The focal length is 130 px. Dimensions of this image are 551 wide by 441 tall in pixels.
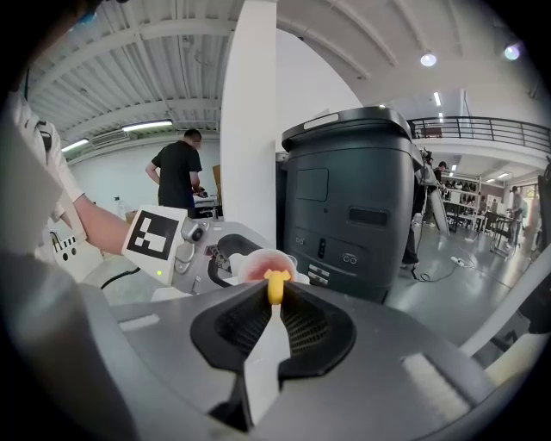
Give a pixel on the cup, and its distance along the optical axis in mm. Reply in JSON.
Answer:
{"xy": [260, 263], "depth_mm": 177}

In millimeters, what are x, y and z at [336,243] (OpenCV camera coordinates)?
(212, 104, 443)

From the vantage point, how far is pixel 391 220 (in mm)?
315

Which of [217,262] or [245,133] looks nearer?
[217,262]

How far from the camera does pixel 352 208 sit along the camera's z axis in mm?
387

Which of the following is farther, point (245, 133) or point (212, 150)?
point (212, 150)

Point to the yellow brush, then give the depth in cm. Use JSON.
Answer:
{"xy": [274, 286], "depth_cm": 9.0}

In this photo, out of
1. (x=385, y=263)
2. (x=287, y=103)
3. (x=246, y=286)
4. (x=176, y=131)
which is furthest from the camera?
(x=176, y=131)

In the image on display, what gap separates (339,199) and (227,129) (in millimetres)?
496

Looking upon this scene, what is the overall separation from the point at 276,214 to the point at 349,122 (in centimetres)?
52.9

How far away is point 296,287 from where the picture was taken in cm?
8.3

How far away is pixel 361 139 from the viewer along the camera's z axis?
0.329 meters

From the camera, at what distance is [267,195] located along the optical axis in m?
0.581

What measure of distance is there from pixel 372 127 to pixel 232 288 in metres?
0.488

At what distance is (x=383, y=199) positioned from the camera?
322 millimetres

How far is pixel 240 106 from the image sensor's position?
0.435 m

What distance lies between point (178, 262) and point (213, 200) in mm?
2142

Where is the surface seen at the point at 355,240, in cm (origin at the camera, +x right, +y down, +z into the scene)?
(26.0, 8.6, 39.0)

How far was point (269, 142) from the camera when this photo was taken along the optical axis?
530 mm
